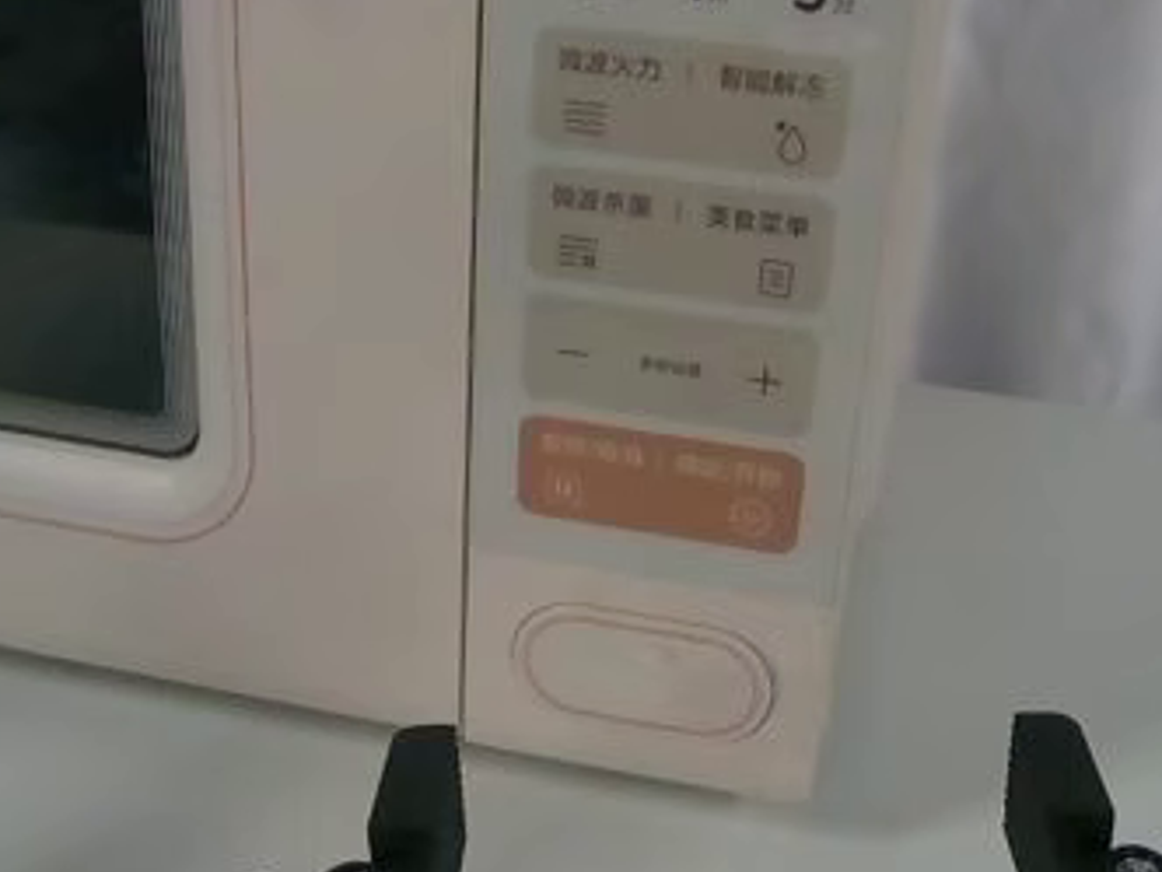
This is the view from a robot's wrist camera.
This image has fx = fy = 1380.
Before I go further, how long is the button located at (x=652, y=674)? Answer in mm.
56
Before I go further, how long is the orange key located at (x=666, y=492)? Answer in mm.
57
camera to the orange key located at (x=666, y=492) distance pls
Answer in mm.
278
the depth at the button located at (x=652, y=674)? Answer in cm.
29
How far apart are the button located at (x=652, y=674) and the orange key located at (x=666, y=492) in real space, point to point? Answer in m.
0.04
